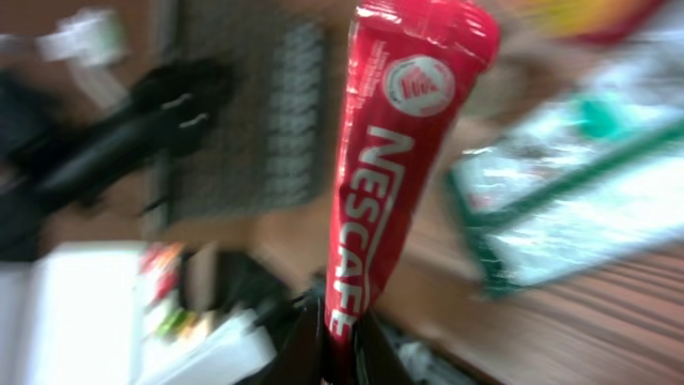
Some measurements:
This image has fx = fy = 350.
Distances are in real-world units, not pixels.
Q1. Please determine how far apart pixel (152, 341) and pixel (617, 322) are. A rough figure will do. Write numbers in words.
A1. Two hundred thirty-eight centimetres

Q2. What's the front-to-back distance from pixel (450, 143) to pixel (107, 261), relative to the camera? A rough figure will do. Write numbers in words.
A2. One hundred seventy-two centimetres

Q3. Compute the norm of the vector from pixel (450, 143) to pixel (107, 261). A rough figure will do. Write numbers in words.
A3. Two hundred thirty-six centimetres

